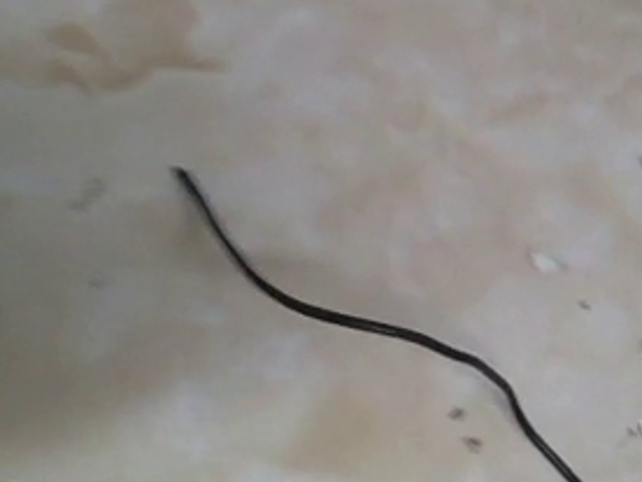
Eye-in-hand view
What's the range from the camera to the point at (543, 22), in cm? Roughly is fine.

approximately 28 centimeters

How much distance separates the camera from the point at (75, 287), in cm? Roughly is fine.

approximately 22 centimeters

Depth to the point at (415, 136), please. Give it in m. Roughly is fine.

approximately 0.26 meters

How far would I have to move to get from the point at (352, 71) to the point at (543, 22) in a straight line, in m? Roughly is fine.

approximately 0.07 meters

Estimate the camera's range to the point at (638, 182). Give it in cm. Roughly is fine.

approximately 27 centimeters

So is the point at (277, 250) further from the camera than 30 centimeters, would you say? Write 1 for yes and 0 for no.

0

